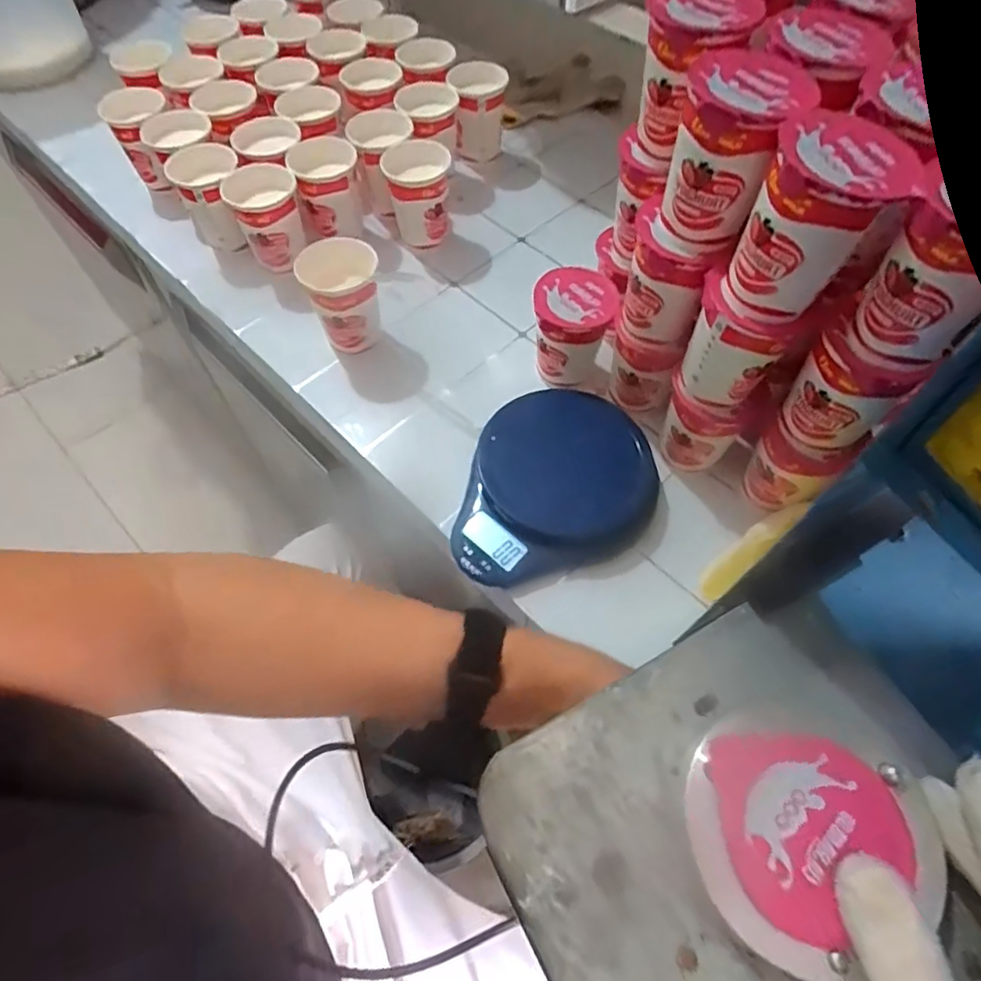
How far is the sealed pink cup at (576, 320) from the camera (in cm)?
51.8
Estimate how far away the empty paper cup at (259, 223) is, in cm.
59.6
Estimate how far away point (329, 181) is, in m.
0.589
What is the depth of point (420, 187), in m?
0.591
